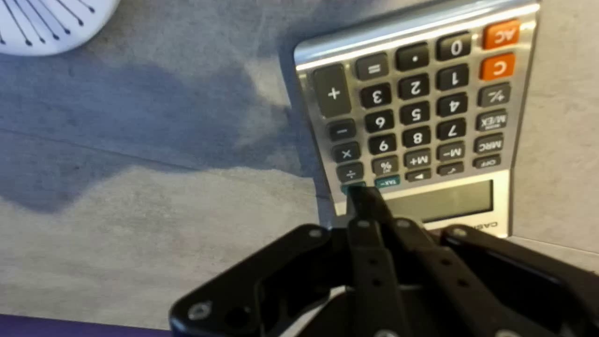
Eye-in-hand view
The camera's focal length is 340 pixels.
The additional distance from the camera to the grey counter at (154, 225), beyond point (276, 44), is 7.9 centimeters.
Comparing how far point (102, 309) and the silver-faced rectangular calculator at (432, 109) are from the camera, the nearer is the silver-faced rectangular calculator at (432, 109).
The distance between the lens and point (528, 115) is 18.2 centimeters.
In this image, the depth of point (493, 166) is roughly 18.5 centimeters.
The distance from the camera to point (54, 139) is 18.3 centimeters.
